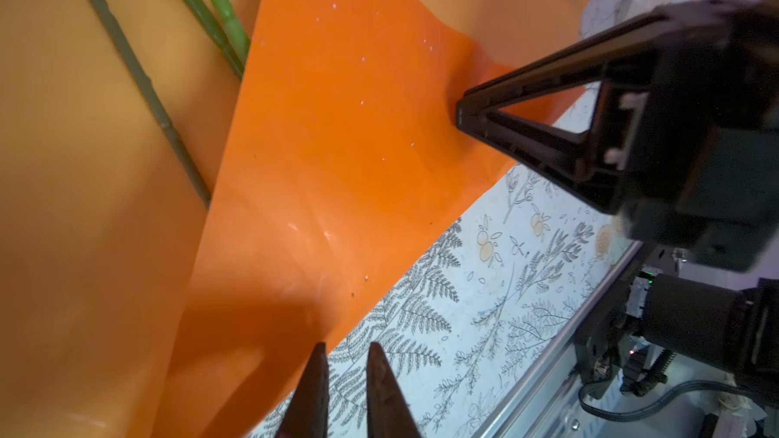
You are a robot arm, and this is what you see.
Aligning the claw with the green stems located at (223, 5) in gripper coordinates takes 4 cm left and 10 cm up.
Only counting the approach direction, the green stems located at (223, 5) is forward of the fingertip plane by 5 cm.
